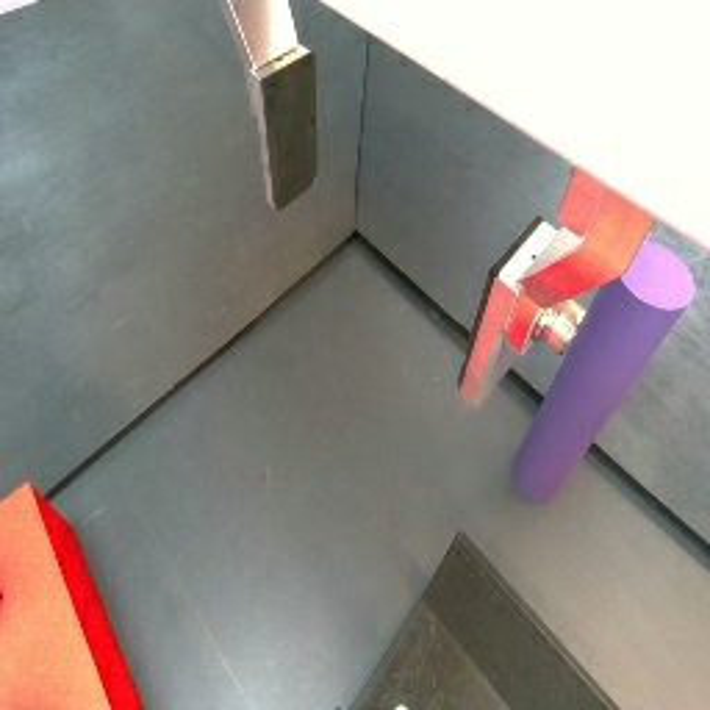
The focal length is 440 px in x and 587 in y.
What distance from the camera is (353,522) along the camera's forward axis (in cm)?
29.0

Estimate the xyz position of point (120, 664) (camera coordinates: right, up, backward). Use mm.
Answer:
(-127, -129, -241)

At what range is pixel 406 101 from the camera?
388 millimetres

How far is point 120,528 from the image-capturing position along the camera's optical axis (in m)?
0.286

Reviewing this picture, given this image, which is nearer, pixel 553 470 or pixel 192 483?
pixel 553 470

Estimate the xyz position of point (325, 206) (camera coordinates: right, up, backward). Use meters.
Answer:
(-0.019, 0.103, -0.393)

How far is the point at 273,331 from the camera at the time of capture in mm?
365

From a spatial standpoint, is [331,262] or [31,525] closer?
[31,525]

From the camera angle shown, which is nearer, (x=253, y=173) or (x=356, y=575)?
(x=356, y=575)

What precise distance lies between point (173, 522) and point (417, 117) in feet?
1.030

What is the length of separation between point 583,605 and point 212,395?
27.6 centimetres

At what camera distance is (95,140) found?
296 mm

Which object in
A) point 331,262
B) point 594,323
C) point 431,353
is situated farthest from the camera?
point 331,262

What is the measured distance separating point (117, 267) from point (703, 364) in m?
0.396

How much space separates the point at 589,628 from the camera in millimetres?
261

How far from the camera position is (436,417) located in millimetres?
328

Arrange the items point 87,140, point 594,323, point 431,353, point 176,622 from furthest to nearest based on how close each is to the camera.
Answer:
point 431,353 > point 87,140 > point 176,622 > point 594,323

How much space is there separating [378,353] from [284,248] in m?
0.106

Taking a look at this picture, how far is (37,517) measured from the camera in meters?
0.238

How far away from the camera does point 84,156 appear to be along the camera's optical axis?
0.293 metres

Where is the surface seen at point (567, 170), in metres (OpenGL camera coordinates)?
(0.163, 0.104, -0.319)

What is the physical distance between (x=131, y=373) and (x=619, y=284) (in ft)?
0.996

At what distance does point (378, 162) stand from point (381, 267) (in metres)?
0.073
